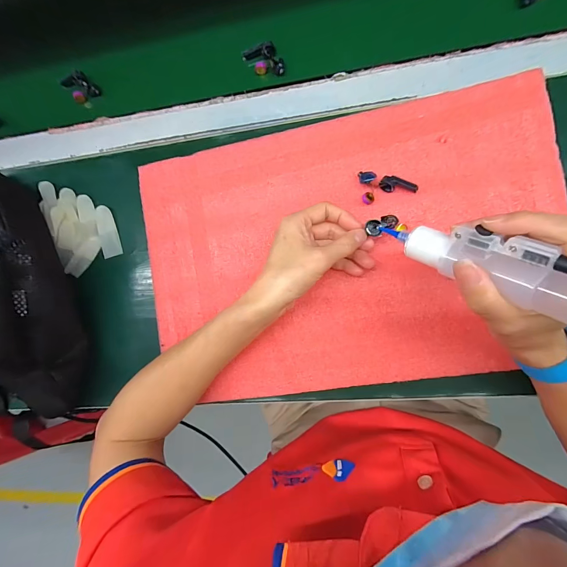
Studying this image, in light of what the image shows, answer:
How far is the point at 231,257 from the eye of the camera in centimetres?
33.1

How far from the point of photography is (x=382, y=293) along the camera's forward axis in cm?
30.4

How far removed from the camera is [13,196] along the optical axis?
12.65 inches

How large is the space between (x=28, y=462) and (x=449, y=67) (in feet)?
4.705

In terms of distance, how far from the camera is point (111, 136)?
0.365 m

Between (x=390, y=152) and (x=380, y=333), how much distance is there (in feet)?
0.583

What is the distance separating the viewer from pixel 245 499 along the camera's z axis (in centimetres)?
24.7

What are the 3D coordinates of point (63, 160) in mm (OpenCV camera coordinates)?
(-264, -148, 374)

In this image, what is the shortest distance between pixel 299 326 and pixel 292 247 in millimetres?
94

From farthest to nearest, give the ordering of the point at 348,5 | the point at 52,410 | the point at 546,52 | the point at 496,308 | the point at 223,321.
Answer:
the point at 348,5
the point at 52,410
the point at 546,52
the point at 223,321
the point at 496,308

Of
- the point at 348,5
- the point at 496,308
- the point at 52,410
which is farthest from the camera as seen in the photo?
the point at 348,5

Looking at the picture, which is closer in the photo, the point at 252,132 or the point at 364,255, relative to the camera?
the point at 364,255

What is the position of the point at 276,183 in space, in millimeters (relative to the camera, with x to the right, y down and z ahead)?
(-8, -104, 324)

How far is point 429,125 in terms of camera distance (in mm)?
298

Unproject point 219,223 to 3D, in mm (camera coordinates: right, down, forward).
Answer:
(-69, -64, 333)

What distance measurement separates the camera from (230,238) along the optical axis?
0.331 meters

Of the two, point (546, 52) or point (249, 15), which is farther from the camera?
point (249, 15)

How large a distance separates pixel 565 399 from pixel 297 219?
0.849 feet

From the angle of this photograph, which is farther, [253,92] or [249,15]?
[249,15]

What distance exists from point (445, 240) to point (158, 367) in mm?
259

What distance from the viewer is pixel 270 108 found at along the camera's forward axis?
0.335 metres

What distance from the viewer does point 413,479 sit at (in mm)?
249

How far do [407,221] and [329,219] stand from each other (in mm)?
79
